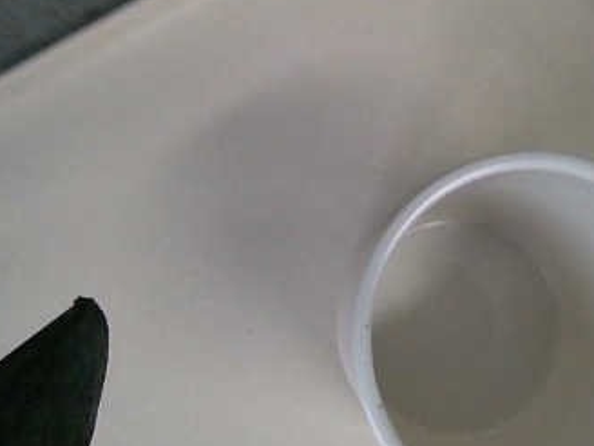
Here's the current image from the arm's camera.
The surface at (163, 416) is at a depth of 25 cm.
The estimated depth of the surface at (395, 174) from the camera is 27 cm.
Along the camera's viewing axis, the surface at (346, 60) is 27 cm out.
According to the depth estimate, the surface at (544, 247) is 25 cm from the camera.
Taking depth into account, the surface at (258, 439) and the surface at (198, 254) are 7 cm apart.
